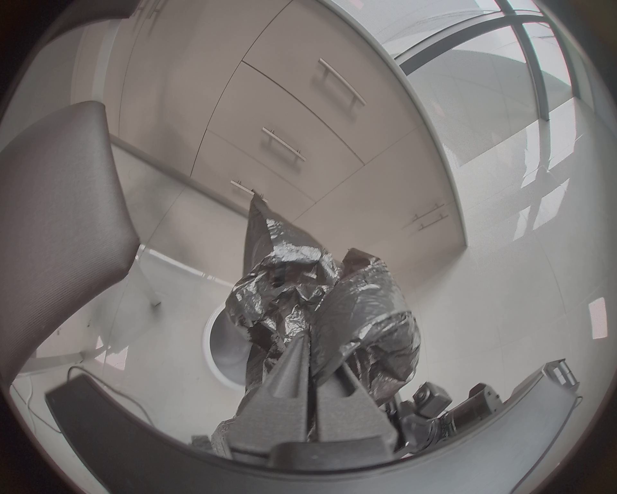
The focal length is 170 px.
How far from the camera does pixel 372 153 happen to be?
0.438 meters

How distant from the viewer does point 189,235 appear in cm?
56.0

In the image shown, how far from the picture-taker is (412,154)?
41.7cm

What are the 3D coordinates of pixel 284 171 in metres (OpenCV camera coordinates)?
(-0.077, -0.248, 0.514)

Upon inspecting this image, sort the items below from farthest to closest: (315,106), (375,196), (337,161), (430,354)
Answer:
(430,354) > (375,196) > (337,161) > (315,106)

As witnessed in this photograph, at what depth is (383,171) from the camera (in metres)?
0.483

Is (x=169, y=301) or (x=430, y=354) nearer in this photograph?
(x=169, y=301)

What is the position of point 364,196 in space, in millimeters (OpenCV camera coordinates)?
(205, -184, 575)

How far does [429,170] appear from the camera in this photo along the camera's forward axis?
0.451m

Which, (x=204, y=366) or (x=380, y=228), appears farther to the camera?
(x=380, y=228)

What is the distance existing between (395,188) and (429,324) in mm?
762

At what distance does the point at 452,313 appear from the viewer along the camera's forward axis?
0.668m

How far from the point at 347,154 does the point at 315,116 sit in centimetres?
14.5

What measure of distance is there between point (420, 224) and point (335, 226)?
39.3cm

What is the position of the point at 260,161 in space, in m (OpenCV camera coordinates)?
(-0.153, -0.274, 0.485)

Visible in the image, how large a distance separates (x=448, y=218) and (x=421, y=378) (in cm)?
83.2

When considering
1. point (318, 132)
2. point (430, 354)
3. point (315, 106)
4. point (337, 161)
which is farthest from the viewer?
point (430, 354)

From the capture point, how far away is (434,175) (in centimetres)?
45.9

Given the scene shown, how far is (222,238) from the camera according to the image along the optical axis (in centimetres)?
65.6

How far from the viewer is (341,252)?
2.892 ft

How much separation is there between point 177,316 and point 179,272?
15.1cm

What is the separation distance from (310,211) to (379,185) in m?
0.275

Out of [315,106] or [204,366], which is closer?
[315,106]
